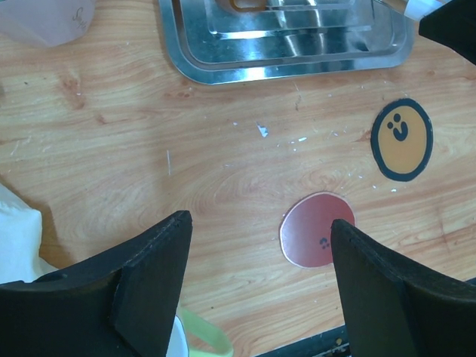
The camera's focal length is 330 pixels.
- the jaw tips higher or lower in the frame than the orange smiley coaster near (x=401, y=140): Lower
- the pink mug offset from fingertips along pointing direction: 11.3 cm
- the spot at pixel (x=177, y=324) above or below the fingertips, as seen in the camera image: Below
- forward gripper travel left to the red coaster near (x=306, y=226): 10.1 cm
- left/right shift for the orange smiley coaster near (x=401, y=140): 15.3 cm right
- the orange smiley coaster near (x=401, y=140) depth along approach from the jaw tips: 18.9 cm
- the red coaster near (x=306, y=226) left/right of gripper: Right
